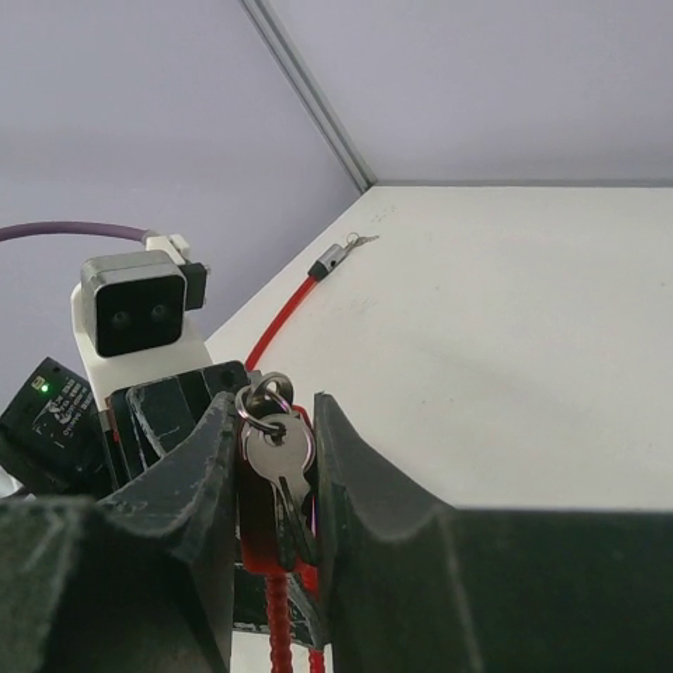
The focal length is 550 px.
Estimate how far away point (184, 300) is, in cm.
25.4
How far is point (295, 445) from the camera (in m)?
0.121
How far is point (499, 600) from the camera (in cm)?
3.4
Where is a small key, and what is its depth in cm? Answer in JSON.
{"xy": [279, 459], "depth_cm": 12.0}
